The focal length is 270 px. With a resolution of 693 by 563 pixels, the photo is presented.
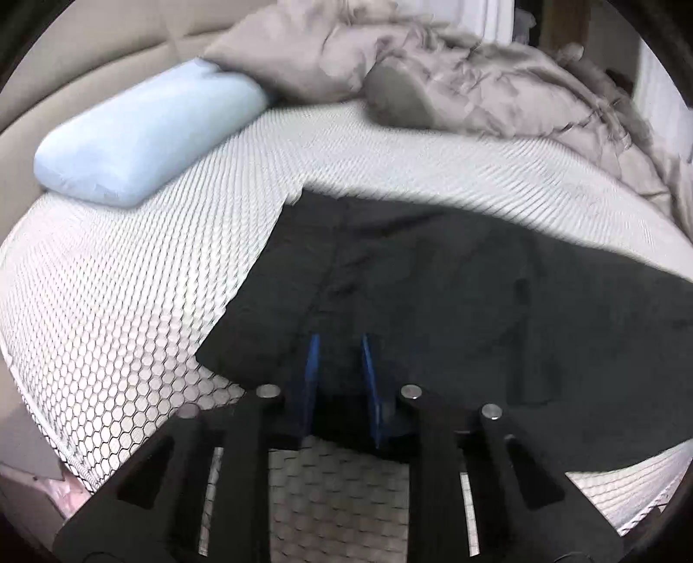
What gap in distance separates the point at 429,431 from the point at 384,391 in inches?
0.91

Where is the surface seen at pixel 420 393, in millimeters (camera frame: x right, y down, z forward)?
(26, 38, 78)

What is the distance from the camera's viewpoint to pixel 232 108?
436 mm

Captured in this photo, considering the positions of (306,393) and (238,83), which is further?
(238,83)

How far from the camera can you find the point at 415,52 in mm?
512

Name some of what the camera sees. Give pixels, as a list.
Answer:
- pants (455,303)

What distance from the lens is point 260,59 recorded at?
43.6cm

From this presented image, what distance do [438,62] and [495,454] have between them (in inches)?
33.04

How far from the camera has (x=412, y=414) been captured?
7.2 cm

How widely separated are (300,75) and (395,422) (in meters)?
0.646

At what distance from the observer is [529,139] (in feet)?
1.703

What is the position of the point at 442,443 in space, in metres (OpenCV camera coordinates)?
(0.026, 0.043, 0.055)

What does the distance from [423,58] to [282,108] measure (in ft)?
1.334

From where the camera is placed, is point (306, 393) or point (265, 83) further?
point (265, 83)

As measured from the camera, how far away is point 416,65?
20.02 inches

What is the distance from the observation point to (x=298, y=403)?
0.075m

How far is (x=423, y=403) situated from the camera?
0.073 meters
